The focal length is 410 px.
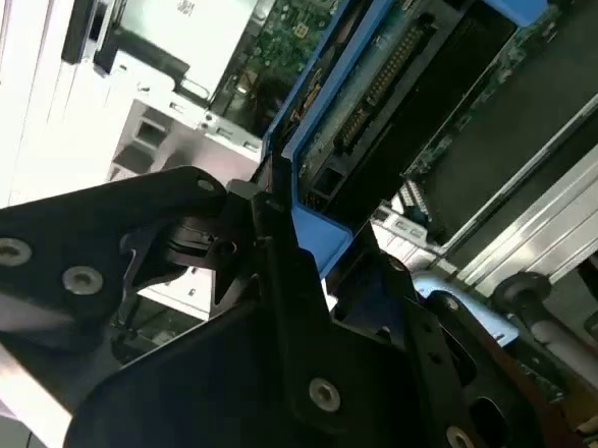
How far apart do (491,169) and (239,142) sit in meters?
0.223

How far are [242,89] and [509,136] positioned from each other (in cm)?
24.2

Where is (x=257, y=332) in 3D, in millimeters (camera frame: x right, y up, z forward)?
(-8, -21, 80)

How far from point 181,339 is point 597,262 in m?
1.176

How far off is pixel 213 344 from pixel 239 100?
29.3cm

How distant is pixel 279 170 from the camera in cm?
14.0

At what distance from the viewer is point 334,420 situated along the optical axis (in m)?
0.063

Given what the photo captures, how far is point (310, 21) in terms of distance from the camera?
0.394 metres

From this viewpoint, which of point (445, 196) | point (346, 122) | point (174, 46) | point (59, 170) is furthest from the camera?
point (59, 170)

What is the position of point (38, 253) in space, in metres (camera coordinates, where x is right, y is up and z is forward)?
(-0.045, -0.005, 0.068)

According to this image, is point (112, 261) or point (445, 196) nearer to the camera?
point (112, 261)

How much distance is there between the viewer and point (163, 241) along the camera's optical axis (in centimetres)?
10.4

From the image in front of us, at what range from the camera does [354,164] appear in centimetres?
12.2

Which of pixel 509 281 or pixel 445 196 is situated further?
pixel 509 281

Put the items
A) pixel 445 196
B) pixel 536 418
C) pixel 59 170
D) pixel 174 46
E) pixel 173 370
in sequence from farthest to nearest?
pixel 59 170
pixel 445 196
pixel 174 46
pixel 536 418
pixel 173 370

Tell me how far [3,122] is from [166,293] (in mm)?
320

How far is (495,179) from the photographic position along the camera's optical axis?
34.4 cm

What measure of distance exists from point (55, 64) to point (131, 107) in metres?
0.091

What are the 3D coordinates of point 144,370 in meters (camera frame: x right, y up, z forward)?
(-0.025, -0.023, 0.063)

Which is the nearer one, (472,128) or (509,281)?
(472,128)

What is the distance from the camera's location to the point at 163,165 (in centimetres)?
49.7

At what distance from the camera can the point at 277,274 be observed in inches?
3.43

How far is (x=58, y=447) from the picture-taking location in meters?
0.063
